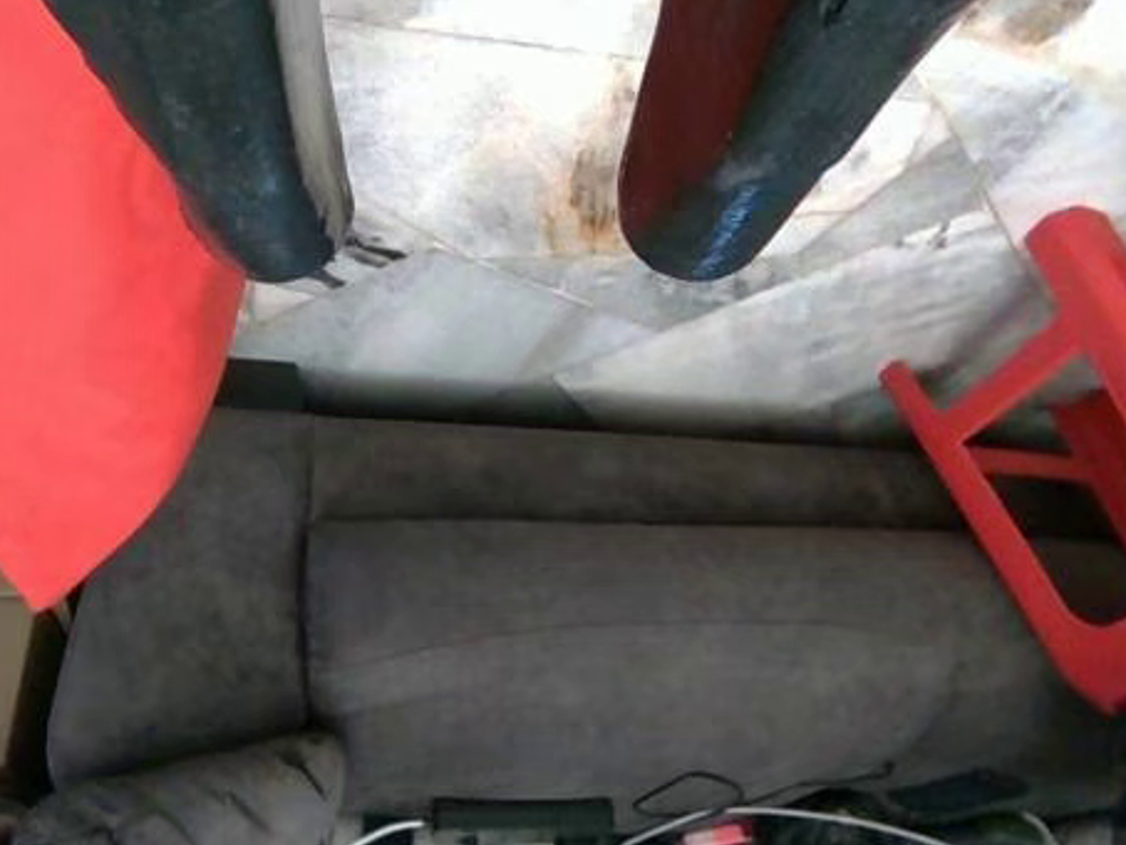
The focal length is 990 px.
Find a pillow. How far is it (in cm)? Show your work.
Location: (244, 816)
Opposite edges: (31, 810), (338, 810)
Apparent size = 338 − 31 = 307 px
Physical size ≈ 26.1 cm
Depth = focal length × physical size ÷ apparent size = 990 × 26.1 ÷ 307 = 84.2 cm
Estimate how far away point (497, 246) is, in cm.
104.6
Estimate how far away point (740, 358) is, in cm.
123.3
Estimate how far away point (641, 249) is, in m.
0.104
